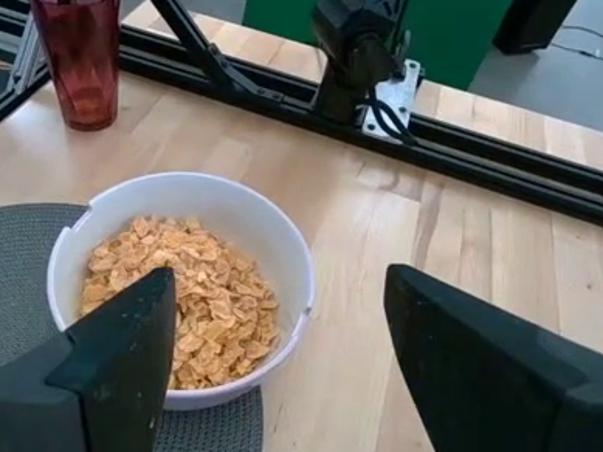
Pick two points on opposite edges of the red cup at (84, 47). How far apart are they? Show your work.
True span ≈ 7.6 cm
Endpoints: (42, 47), (118, 47)
Apparent span = 118 - 42 = 76 px
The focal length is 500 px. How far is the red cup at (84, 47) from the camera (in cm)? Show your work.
Depth = focal length · true span / apparent span = 500 · 7.6 / 76 = 50.0 cm
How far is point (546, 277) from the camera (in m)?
0.502
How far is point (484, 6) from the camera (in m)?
1.678
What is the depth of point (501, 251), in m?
0.519
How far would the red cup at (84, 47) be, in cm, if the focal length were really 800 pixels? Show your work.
Depth = focal length · true span / apparent span = 800 · 7.6 / 76 = 80.0 cm
